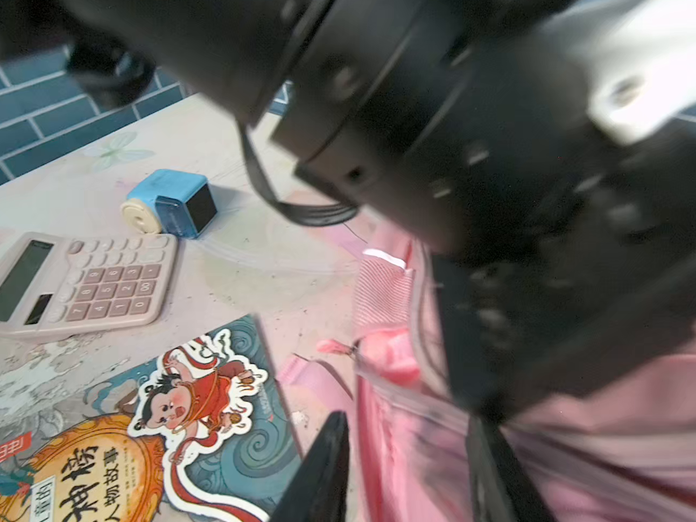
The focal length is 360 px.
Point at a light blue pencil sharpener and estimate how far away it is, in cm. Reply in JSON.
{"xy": [169, 204], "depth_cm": 42.5}
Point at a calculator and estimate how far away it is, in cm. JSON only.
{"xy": [62, 287], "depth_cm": 37.1}
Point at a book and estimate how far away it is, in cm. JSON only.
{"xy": [169, 446], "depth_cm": 28.8}
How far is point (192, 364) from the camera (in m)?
0.332
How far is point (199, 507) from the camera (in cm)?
26.0
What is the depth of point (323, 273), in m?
0.425
